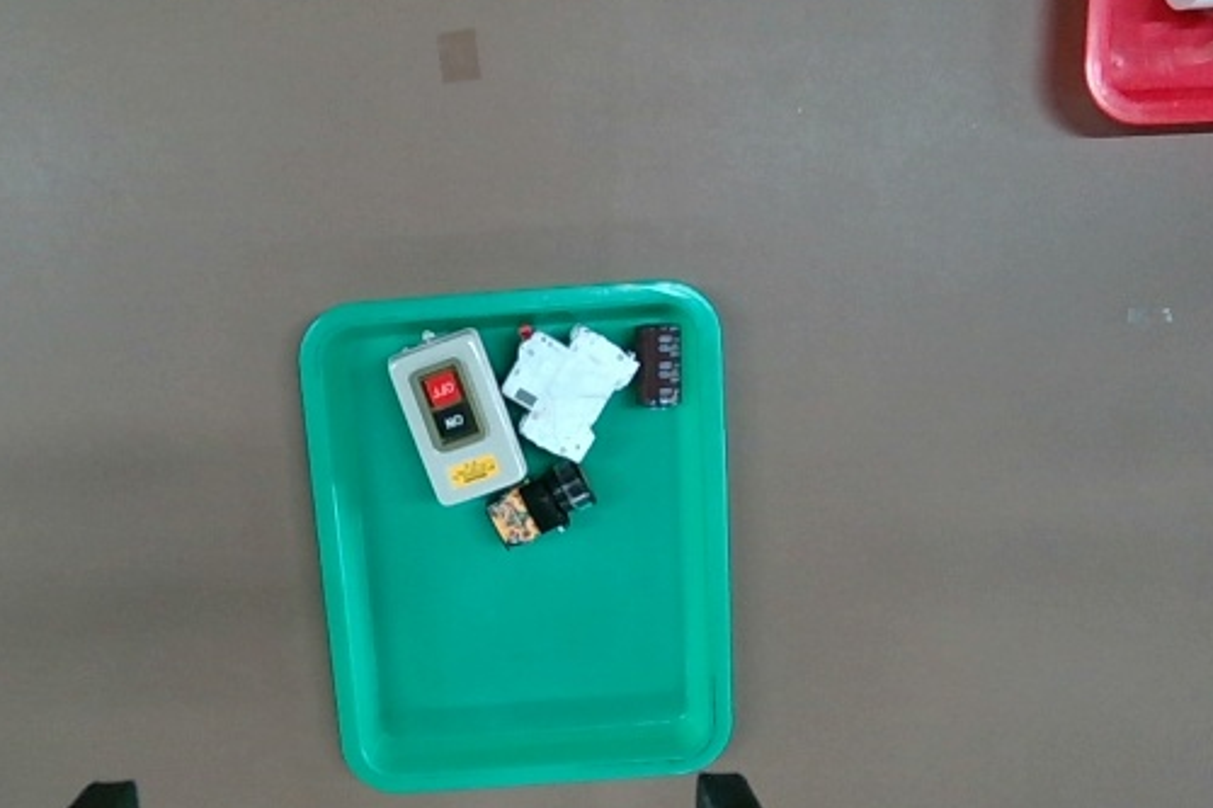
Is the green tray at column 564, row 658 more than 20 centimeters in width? yes
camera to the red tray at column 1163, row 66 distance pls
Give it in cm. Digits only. 57.1
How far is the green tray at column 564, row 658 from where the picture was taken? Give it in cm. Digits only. 64.9
